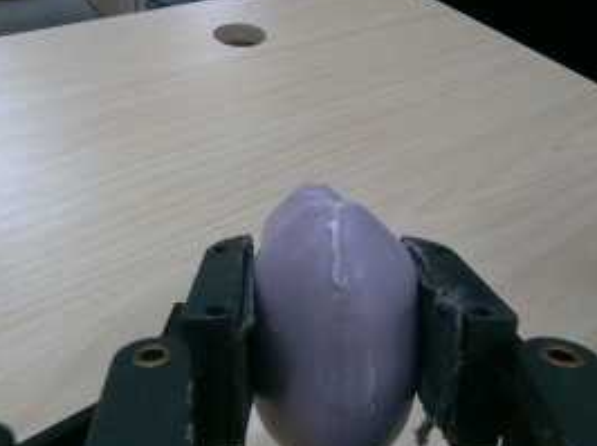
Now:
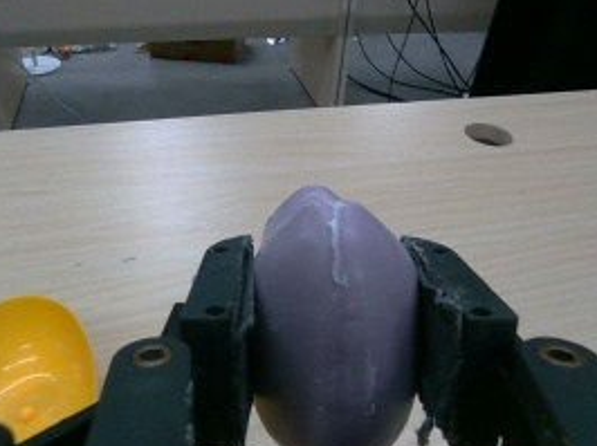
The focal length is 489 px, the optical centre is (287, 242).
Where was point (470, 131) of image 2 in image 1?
[220, 33]
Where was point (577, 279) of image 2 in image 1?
[322, 175]
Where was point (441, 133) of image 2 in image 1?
[187, 40]
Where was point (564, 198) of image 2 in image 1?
[315, 92]
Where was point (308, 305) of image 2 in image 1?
moved
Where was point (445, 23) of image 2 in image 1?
out of view
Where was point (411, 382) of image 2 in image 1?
on the gripper
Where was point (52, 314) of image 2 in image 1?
out of view
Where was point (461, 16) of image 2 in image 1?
out of view
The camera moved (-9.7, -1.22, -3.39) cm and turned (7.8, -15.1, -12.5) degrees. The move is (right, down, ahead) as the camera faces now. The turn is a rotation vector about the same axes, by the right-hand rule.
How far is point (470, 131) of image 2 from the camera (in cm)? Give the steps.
In image 1: (220, 33)
Lens distortion: small
Corrected for the turn = (220, 33) rotated by (-7.8, 15.1, 12.5) degrees = (387, 111)
Parallax in x = 387 - 470 = -83 px
Pixels from centre = 387 - 287 = 100 px
Depth = (focal length * move right - pixels from centre * move ahead) / parallax = (489 * (-9.7) - 100 * (-3.39)) / (-83) = (-4743.3 - (-339)) / (-83) = -4404.3 / (-83) = 53.1 cm
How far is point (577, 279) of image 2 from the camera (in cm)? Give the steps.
In image 1: (322, 175)
Lens distortion: small
Corrected for the turn = (322, 175) rotated by (-7.8, 15.1, 12.5) degrees = (463, 264)
Parallax in x = 463 - 577 = -114 px
Pixels from centre = 463 - 287 = 176 px
Depth = (focal length * move right - pixels from centre * move ahead) / parallax = (489 * (-9.7) - 176 * (-3.39)) / (-114) = (-4743.3 - (-596.64)) / (-114) = -4146.66 / (-114) = 36.4 cm
